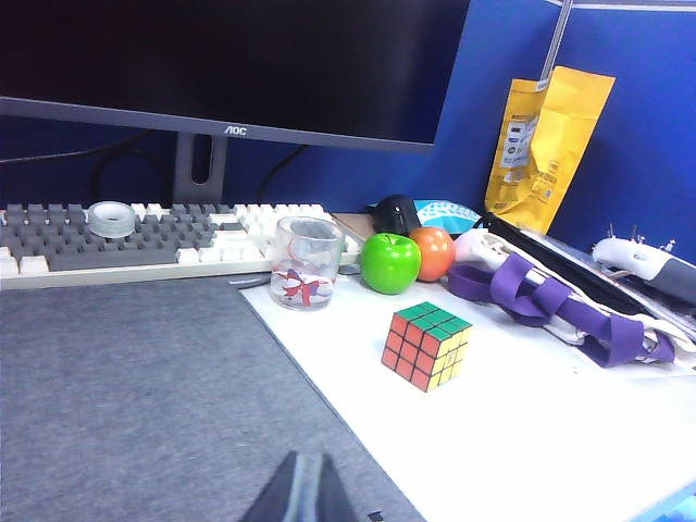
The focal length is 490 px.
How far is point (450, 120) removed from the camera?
88.4 cm

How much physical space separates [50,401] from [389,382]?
0.268m

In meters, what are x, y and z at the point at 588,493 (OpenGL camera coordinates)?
(0.175, -0.175, -0.376)

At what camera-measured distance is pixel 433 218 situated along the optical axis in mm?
794

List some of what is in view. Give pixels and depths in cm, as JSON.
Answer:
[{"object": "cube", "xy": [425, 346], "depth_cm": 44.6}]

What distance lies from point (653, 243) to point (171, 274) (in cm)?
73.5

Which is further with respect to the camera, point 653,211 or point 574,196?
point 574,196

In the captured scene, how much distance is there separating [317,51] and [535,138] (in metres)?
0.439

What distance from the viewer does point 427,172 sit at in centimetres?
91.0

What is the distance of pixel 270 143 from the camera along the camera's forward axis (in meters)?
0.716

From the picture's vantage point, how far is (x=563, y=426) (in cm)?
44.8

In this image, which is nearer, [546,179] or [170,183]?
[170,183]

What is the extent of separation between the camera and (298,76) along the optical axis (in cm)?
56.5

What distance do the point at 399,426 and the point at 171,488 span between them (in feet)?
0.612

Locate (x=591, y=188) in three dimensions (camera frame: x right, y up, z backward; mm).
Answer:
(416, 131, -884)

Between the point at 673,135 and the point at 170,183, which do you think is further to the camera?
the point at 673,135

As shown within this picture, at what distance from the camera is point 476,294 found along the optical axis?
2.164ft

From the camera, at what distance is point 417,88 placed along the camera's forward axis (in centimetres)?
66.5
